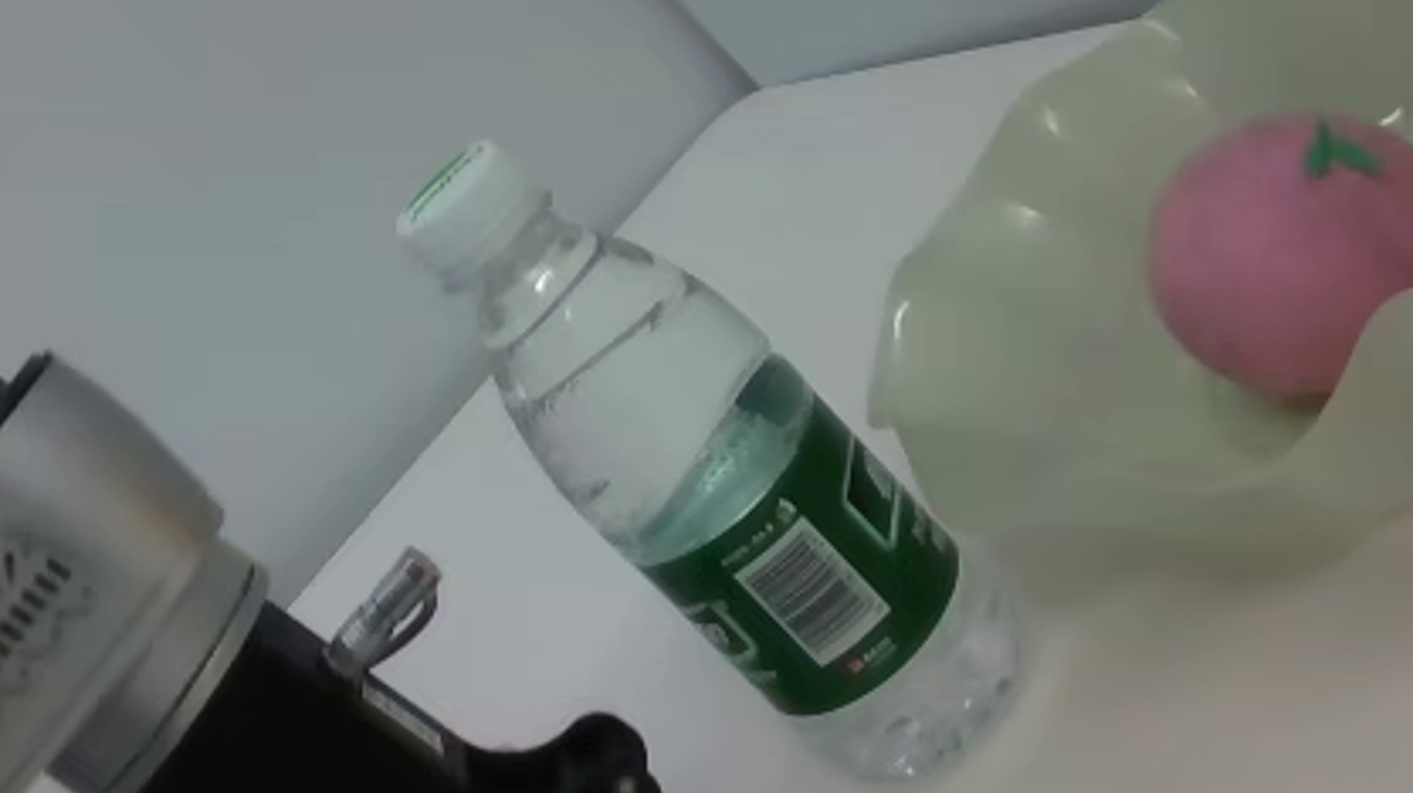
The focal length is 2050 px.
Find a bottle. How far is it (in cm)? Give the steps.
Pixel: (682, 438)
Endpoints: (431, 183), (982, 734)
Apparent size = √((982 − 431)² + (734 − 183)²) = 779 px
True size ≈ 18.0 cm
Depth = focal length × true size / apparent size = 2050 × 18.0 / 779 = 47.4 cm
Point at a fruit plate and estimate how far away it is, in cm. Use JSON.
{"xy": [1045, 404], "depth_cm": 52.0}
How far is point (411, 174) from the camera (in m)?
0.933
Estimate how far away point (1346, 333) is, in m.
0.446
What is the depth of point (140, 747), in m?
0.387
